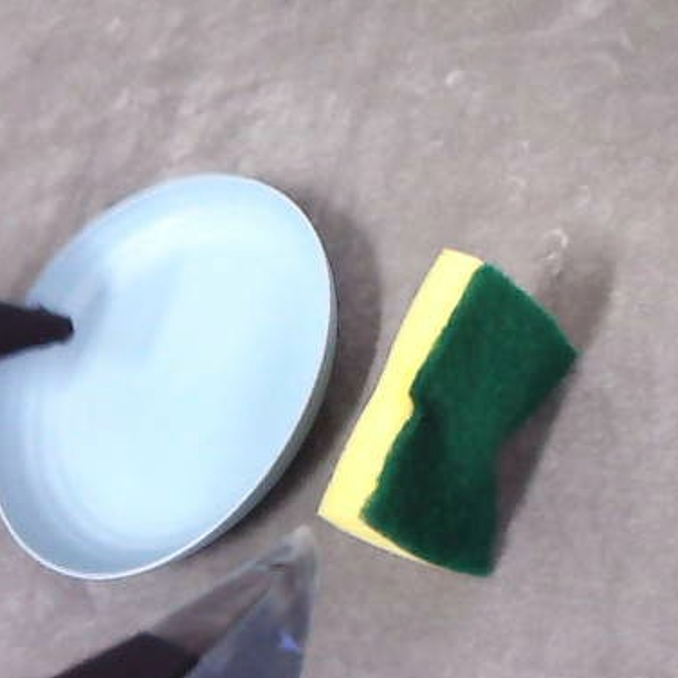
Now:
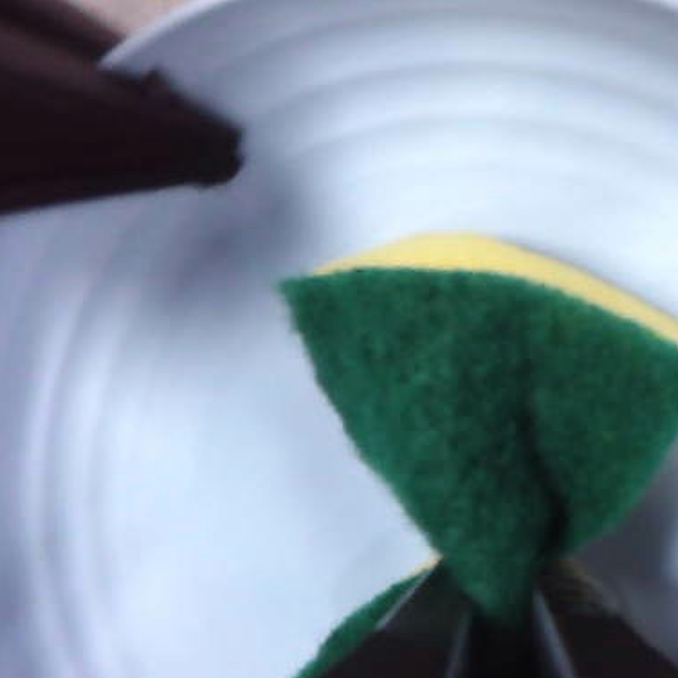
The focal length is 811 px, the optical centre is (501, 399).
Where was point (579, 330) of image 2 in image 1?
moved
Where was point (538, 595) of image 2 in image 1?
on the gripper
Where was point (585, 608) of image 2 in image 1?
on the gripper
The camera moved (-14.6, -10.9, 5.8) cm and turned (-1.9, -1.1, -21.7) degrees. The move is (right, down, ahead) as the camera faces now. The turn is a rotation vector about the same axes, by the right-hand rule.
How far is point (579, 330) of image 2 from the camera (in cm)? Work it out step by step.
In image 1: it moved, so can't triangulate
Depth: about 12.1 cm
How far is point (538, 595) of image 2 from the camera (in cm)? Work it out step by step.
In image 1: it moves with the camera, so can't triangulate
Depth: about 11.4 cm
